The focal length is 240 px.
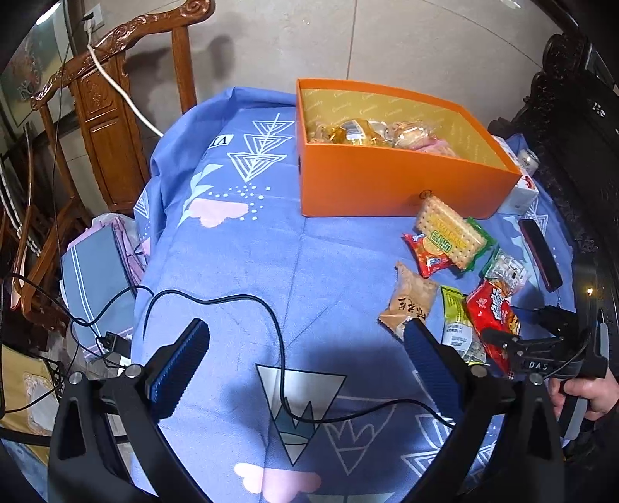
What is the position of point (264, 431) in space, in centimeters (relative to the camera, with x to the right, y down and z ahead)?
(-4.1, 17.2, 18.4)

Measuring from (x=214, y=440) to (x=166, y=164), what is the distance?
43.9 centimetres

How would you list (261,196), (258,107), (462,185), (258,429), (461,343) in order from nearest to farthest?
(258,429) < (461,343) < (462,185) < (261,196) < (258,107)

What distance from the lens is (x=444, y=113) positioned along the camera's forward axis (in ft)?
1.17

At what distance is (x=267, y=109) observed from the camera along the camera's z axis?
46.6 cm

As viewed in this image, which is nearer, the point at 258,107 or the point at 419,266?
the point at 419,266

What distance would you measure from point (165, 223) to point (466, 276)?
541mm

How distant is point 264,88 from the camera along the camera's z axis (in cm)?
46.6

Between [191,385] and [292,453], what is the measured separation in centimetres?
12.5

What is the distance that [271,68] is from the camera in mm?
420

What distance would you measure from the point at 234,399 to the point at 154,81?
72.0 centimetres

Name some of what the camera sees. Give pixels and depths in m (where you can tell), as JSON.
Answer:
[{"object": "carved wooden chair", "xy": [105, 108]}, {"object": "orange box", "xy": [402, 182], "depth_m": 0.257}, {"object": "black cable", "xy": [282, 349]}, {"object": "brown nut packet", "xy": [410, 302], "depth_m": 0.228}, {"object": "cracker pack", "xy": [451, 232], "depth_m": 0.241}]

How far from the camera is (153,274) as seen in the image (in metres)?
0.29

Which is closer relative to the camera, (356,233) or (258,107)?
(356,233)

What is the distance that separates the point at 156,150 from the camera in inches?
13.98

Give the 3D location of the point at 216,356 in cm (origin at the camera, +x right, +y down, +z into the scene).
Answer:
(-9.5, 10.7, 22.1)

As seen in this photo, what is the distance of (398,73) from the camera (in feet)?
1.31

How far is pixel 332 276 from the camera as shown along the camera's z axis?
0.890 ft
